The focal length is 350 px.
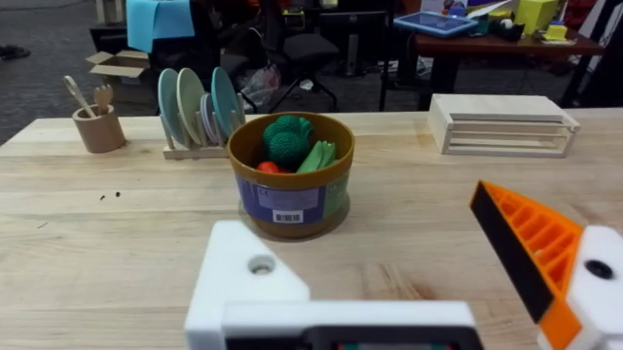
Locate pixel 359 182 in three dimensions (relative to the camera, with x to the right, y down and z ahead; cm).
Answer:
(7.0, 0.5, 48.9)

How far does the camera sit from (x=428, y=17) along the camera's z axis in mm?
1592

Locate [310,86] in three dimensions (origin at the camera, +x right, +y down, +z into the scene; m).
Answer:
(0.010, -0.787, 3.012)

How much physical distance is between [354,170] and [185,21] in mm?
1547

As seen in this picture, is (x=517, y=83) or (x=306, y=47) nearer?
(x=306, y=47)

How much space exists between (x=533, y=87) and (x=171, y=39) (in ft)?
8.934

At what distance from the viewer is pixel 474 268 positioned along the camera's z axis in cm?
36.5

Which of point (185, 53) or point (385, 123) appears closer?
point (385, 123)

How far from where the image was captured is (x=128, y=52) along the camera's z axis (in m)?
2.867

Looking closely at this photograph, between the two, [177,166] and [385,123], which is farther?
[385,123]

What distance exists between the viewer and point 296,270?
0.367 m

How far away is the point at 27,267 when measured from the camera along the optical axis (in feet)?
1.230

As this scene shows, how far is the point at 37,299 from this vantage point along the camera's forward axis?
1.121 ft

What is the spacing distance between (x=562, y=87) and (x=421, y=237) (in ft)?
10.595

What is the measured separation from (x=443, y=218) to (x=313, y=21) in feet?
10.104

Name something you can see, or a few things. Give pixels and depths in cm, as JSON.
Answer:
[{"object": "bucket", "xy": [293, 198], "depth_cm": 35.6}, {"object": "holder", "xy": [198, 152], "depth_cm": 54.1}]

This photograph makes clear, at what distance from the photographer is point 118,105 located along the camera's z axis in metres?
2.817

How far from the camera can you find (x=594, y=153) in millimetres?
539
